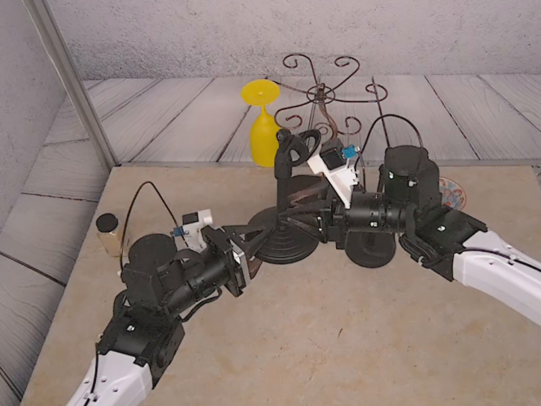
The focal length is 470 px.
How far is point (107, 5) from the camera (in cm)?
95.0
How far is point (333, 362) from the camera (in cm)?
90.1
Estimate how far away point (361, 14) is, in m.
0.975
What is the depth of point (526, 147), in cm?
124.4
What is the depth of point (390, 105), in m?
1.150
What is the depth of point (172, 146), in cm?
123.3
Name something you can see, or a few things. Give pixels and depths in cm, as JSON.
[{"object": "black round stand base", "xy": [374, 249], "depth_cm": 106.4}, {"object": "scrolled wire holder", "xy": [326, 96], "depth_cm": 92.1}, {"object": "spice jar black lid", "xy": [107, 222], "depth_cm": 99.2}]
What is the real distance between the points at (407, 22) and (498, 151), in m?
0.465
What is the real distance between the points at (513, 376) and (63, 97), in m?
1.101
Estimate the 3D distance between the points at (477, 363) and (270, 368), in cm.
39.2
